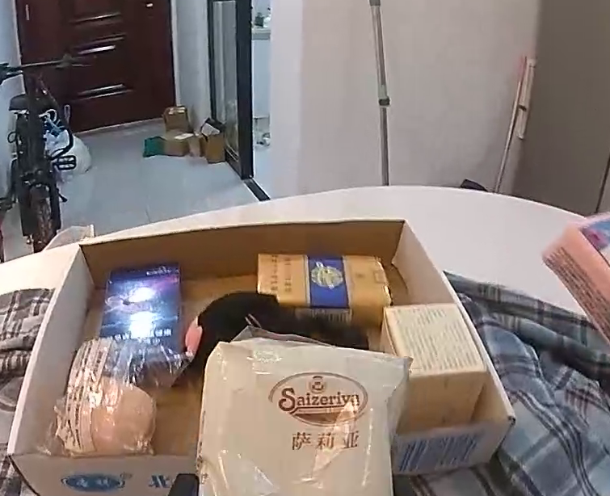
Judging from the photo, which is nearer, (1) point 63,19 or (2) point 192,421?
(2) point 192,421

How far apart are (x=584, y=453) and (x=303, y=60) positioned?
1.398 metres

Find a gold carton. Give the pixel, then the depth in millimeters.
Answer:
(321, 282), 322 millimeters

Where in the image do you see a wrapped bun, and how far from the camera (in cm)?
[102,411], 19.8 cm

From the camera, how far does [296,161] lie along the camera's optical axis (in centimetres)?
160.9

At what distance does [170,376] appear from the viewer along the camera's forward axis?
9.82 inches

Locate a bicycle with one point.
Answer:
(34, 160)

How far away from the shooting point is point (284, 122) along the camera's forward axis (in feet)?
5.402

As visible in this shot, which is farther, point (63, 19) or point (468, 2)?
point (63, 19)

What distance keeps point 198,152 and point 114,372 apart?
2.949 m

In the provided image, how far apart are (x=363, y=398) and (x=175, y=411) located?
0.168 metres

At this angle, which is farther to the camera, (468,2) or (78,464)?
(468,2)

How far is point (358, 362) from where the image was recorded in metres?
0.123

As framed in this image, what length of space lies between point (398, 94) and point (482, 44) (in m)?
0.402

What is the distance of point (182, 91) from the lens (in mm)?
3689

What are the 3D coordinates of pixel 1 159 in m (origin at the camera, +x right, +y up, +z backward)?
(-1.727, 0.604, -2.474)

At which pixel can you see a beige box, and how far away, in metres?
(434, 346), 0.233 metres

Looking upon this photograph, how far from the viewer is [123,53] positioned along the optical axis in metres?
3.577

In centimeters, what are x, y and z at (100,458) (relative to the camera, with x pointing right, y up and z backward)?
(-8.7, -8.6, -18.3)

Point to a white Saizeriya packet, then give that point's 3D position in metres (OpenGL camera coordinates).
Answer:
(296, 492), at (-0.002, -0.052, -0.098)

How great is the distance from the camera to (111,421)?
7.81 inches

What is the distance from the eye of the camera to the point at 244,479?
0.099m

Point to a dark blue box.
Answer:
(141, 302)
